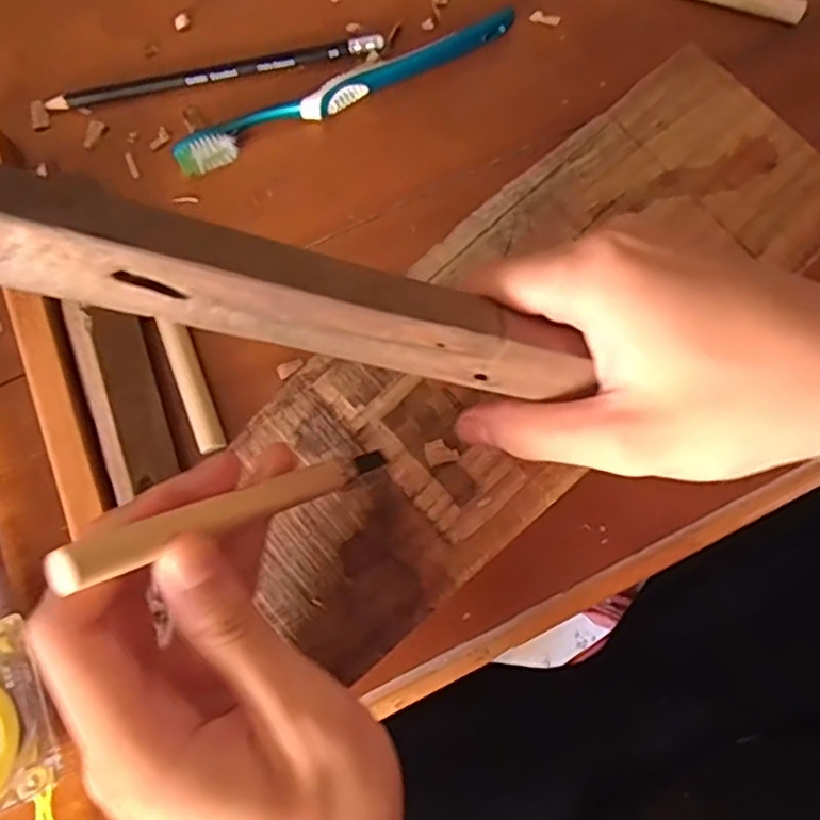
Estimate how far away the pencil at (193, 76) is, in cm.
36.3
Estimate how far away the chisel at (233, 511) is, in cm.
21.5
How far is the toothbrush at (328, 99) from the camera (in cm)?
35.4
